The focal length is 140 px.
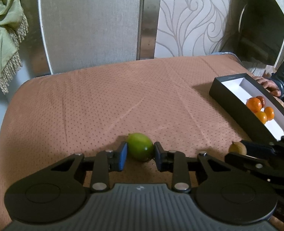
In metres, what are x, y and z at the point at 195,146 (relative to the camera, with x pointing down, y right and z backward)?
(0.044, 0.075, -0.183)

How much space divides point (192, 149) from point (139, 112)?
98 millimetres

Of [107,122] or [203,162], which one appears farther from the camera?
[107,122]

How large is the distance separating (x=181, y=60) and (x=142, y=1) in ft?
0.714

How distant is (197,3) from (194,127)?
0.511 metres

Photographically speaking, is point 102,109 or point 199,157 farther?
point 102,109

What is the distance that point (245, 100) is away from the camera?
0.907 ft

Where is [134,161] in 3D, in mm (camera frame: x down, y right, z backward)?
(56, -9, -162)

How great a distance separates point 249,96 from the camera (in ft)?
0.969

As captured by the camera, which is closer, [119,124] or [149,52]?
[119,124]

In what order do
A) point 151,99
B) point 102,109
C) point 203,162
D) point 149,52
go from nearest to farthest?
1. point 203,162
2. point 102,109
3. point 151,99
4. point 149,52

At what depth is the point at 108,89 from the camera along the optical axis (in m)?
0.258

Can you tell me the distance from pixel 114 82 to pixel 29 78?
1.068ft

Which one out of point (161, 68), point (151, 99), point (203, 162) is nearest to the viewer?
point (203, 162)

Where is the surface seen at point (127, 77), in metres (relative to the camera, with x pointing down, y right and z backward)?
(-0.081, -0.031, -0.292)

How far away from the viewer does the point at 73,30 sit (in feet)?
0.960

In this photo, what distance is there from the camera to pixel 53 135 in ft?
0.572

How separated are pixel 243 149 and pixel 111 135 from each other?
170 millimetres

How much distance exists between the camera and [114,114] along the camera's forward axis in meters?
0.214

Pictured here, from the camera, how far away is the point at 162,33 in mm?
449

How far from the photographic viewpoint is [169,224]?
39 millimetres

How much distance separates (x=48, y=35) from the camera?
0.874ft
